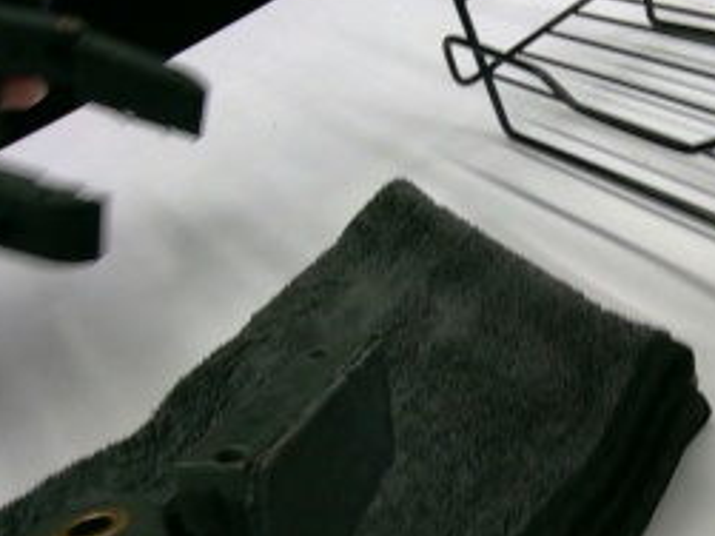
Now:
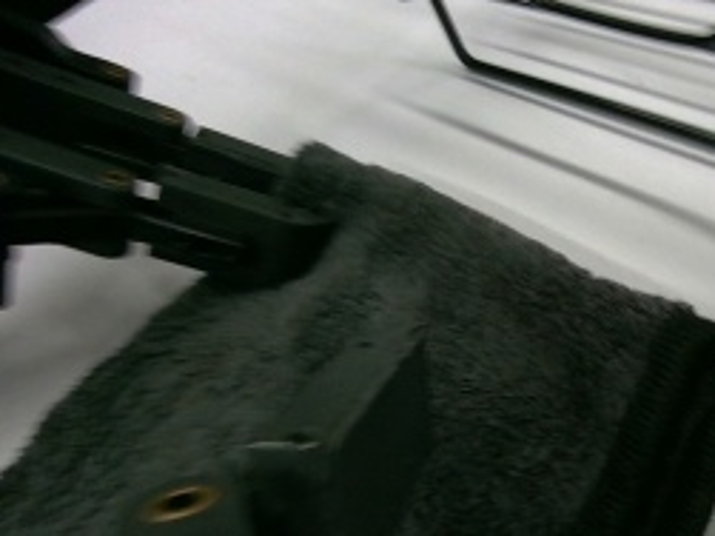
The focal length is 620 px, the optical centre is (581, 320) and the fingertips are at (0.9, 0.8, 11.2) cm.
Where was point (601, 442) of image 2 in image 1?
[600, 421]
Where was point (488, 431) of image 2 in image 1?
[520, 412]
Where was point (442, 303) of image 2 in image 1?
[489, 321]
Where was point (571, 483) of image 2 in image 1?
[571, 453]
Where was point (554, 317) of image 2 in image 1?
[572, 336]
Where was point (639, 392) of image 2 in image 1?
[629, 387]
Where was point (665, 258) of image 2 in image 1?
[656, 298]
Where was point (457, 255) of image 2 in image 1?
[502, 286]
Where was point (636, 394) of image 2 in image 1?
[627, 389]
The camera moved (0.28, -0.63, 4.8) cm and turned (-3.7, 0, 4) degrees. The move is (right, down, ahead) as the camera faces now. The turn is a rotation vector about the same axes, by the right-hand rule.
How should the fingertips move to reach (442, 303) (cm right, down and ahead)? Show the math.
In image 1: (489, 321)
Lens distortion: small
Without the rotation = (489, 321) rotated by (3.7, 0, -4) degrees = (488, 287)
Disparity in x = 488 − 442 = 46 px
Pixels from centre = 488 − 581 = -93 px
Depth = (focal length × move right − pixels from centre × move ahead) / disparity = (620 × 0.28 − (-93) × 4.8) / 46 = (173.6 − (-446.4)) / 46 = 620 / 46 = 13.5 cm
Right of the camera = (x − centre x) × depth / focal length = (442 − 581) × 13.5 / 620 = -3.0 cm
Down from the camera = (y − centre y) × depth / focal length = (303 − 320) × 13.5 / 620 = -0.4 cm
Offset = (right, down, depth) − fingertips = (-3.0, -0.4, 13.5) − (0.9, 0.8, 11.2) = (-3.9, -1.2, 2.3) cm
Between the fingers? no
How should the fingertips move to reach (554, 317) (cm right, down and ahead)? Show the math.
In image 1: (572, 336)
Lens distortion: small, but the parallax is too slight for a reliable depth
Depth by eye ≈ 11.1 cm
Right of the camera = (x − centre x) × depth / focal length = (554 − 581) × 11.1 / 620 = -0.5 cm
Down from the camera = (y − centre y) × depth / focal length = (317 − 320) × 11.1 / 620 = -0.1 cm
Offset = (right, down, depth) − fingertips = (-0.5, -0.1, 11.1) − (0.9, 0.8, 11.2) = (-1.4, -0.9, -0.1) cm
Between the fingers? yes
